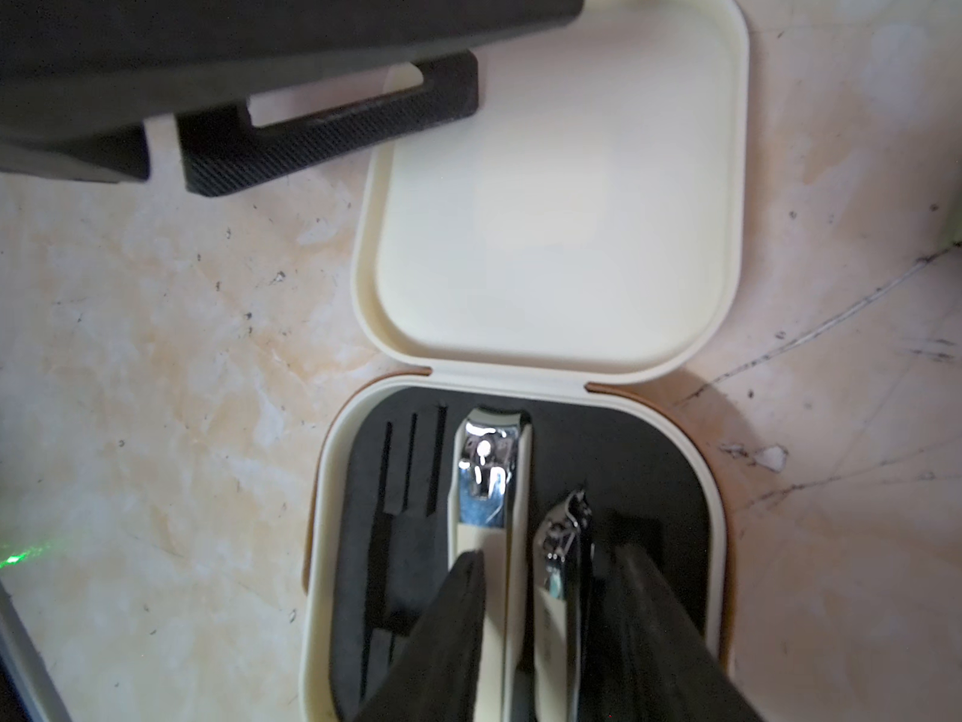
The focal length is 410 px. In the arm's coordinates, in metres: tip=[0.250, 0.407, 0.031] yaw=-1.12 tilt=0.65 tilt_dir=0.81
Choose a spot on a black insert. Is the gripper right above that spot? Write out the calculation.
Black insert: pixel (648, 450)
Spot straight below the gripper: (549, 580)
Error right in the image: about 0.025 m
Error up in the image: about 0.030 m
Image right, in the arm's axes = (cos(yaw), sin(yaw)) = (cos(-1.12), sin(-1.12)) = (0.436, -0.900)
Image up, in the arm's axes = (-sin(yaw), cos(yaw)) = (0.900, 0.436)
Move = error right * image right + error up * image up = 0.025 * (0.436, -0.900) + 0.030 * (0.900, 0.436) = (0.038, -0.009) m
Target = tip + move = (0.250, 0.407) + (0.038, -0.009) = (0.288, 0.398) m
Length of the move = sqrt(0.038^2 + (-0.009)^2) = 0.039 m
Lined up (within 0.02 m)? 0.039 >= 0.02, so no
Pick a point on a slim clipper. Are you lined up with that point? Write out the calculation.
Slim clipper: pixel (564, 538)
Spot straight below the gripper: (549, 580)
Error right in the image: about 0.004 m
Error up in the image: about 0.010 m
Image right, in the arm's axes = (cos(yaw), sin(yaw)) = (cos(-1.12), sin(-1.12)) = (0.436, -0.900)
Image up, in the arm's axes = (-sin(yaw), cos(yaw)) = (0.900, 0.436)
Move = error right * image right + error up * image up = 0.004 * (0.436, -0.900) + 0.010 * (0.900, 0.436) = (0.011, 0.001) m
Target = tip + move = (0.250, 0.407) + (0.011, 0.001) = (0.261, 0.408) m
Length of the move = sqrt(0.011^2 + 0.001^2) = 0.011 m
Lined up (within 0.02 m)? 0.011 < 0.02, so yes
